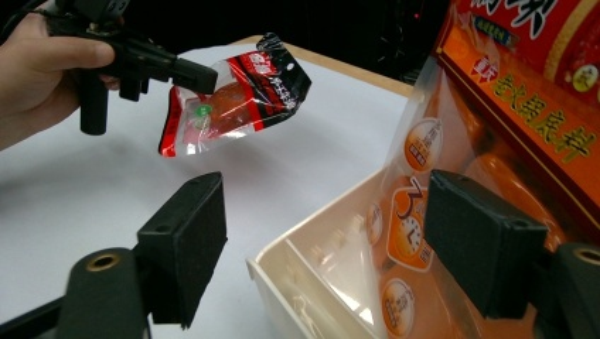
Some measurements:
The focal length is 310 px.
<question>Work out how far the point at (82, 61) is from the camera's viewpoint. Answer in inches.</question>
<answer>9.9 inches</answer>
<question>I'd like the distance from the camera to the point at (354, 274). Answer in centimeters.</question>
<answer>24.7 centimeters</answer>
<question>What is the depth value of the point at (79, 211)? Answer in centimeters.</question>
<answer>30.9 centimeters</answer>
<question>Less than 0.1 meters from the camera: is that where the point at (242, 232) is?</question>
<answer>no</answer>
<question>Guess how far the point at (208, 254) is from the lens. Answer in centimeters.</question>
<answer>8.1 centimeters</answer>
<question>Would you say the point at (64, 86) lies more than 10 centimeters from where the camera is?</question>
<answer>yes</answer>
